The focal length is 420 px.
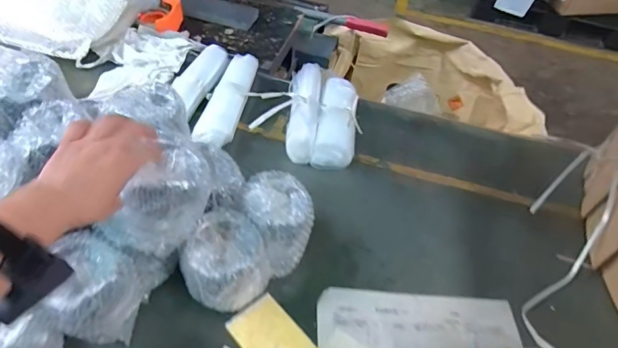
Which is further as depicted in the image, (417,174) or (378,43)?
(378,43)

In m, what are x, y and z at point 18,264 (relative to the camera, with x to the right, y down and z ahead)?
(-0.233, 0.073, 0.319)

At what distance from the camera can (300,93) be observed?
0.867m

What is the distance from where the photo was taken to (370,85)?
139.4 cm

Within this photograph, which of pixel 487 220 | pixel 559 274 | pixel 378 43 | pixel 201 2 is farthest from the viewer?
pixel 378 43

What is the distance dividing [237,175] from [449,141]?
47.7cm

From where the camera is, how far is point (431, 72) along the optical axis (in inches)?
54.52

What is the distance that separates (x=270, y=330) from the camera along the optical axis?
582 millimetres

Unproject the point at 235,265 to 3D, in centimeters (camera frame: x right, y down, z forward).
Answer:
(-9.3, 11.6, 52.1)

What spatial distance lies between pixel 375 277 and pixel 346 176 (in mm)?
200

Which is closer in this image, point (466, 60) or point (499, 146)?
point (499, 146)

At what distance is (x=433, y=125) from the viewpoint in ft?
3.029

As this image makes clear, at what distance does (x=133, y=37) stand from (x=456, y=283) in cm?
87.5

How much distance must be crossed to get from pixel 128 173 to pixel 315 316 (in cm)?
33.9

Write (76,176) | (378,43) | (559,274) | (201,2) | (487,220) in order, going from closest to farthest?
(76,176) → (559,274) → (487,220) → (201,2) → (378,43)

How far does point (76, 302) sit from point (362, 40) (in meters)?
1.118

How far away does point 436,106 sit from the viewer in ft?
4.388

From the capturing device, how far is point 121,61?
93.3cm

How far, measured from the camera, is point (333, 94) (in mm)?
887

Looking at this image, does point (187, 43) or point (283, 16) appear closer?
point (187, 43)

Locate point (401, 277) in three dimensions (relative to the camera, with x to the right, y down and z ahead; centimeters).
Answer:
(14.4, 16.2, 65.7)

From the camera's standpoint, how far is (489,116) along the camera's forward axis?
51.58 inches

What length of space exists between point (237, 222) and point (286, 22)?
0.781m
